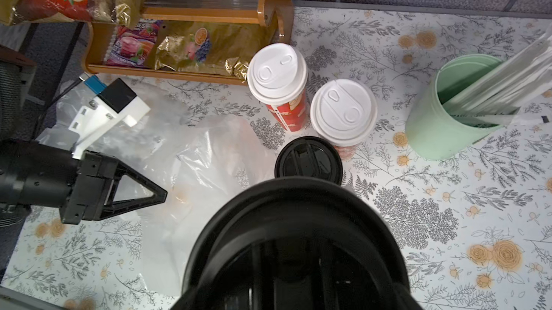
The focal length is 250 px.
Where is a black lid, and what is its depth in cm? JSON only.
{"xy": [309, 158], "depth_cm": 32.0}
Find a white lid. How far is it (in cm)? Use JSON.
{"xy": [345, 109], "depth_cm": 33.2}
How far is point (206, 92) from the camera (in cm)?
58.0
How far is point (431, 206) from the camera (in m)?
0.454
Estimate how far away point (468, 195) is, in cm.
45.1
